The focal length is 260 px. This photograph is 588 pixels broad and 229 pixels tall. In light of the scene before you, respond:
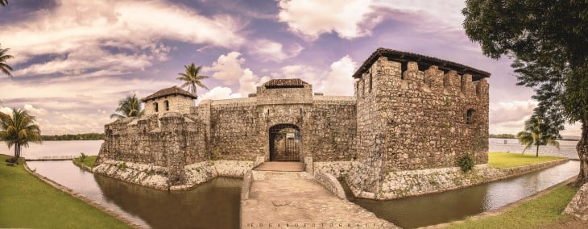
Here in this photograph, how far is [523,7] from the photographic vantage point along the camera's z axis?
9953mm

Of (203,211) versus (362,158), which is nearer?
(203,211)

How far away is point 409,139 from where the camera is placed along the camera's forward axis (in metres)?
14.3

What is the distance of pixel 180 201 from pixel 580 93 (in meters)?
17.5

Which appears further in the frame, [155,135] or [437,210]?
[155,135]

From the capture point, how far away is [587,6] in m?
7.99

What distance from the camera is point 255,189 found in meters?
13.0

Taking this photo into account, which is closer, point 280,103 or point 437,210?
point 437,210

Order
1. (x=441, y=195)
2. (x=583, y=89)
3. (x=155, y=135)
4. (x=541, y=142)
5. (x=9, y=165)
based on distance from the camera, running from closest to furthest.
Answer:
1. (x=583, y=89)
2. (x=441, y=195)
3. (x=155, y=135)
4. (x=9, y=165)
5. (x=541, y=142)

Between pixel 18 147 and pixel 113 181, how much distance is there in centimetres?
1849

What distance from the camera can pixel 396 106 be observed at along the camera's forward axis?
13992 mm

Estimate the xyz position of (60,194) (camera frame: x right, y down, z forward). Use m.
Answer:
(-11.30, 3.87, 12.43)

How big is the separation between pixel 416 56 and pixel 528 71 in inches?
246

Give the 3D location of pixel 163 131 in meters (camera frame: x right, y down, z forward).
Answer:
(-8.75, 1.16, 17.20)

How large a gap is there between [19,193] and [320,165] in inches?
625

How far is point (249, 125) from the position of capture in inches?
785

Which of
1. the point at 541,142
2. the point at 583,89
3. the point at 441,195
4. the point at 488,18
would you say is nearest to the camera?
the point at 583,89

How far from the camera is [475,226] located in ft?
24.6

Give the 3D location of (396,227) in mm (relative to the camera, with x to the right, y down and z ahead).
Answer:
(3210, 3537, 8047)

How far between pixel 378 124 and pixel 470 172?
315 inches

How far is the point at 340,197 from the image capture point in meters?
11.0

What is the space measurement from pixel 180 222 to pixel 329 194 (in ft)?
21.3

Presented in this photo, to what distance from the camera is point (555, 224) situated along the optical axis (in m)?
7.68
